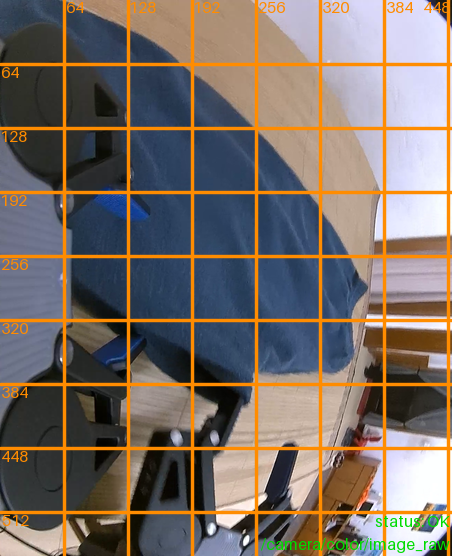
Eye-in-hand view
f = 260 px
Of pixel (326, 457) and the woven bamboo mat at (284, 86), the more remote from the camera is pixel (326, 457).
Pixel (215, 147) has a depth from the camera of 20.9 cm.
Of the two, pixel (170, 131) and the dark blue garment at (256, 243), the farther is the dark blue garment at (256, 243).
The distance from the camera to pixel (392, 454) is 224.5 cm.
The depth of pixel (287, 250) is 27.7 cm.
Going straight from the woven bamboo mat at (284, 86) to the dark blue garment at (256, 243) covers 29.7 cm.
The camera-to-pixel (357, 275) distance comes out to 39.9 cm.
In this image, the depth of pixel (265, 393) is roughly 27.9 cm.
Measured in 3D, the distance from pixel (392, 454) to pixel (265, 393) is 385.5 cm.
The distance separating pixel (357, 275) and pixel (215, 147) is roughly 33.5 cm.
